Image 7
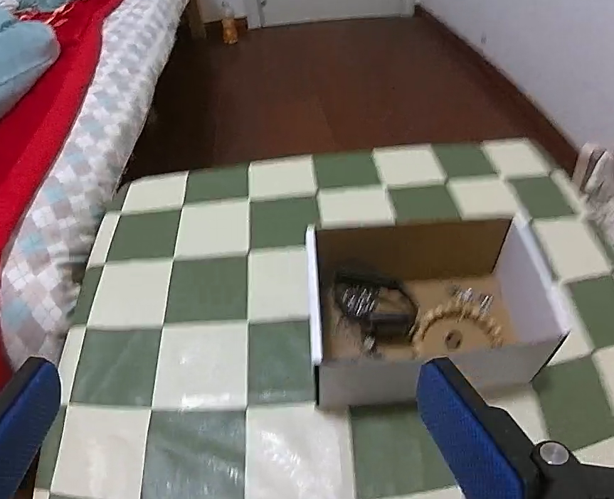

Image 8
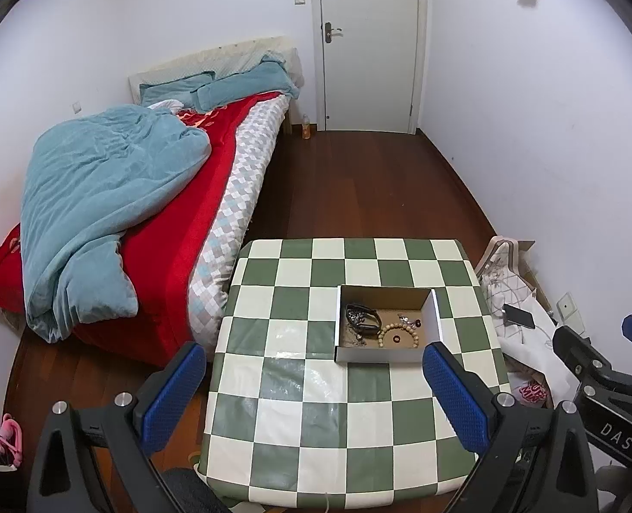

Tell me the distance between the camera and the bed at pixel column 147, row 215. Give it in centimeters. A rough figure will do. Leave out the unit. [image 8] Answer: 62
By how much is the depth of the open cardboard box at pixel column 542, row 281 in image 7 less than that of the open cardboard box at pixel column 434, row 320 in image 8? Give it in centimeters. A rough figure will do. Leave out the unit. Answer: 13
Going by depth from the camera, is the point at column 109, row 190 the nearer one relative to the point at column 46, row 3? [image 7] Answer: yes
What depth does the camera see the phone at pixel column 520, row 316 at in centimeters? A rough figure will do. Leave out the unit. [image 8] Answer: 71
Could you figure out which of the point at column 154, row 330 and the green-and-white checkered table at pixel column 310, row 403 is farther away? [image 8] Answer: point at column 154, row 330
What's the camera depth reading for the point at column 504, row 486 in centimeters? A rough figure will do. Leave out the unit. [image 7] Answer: 7
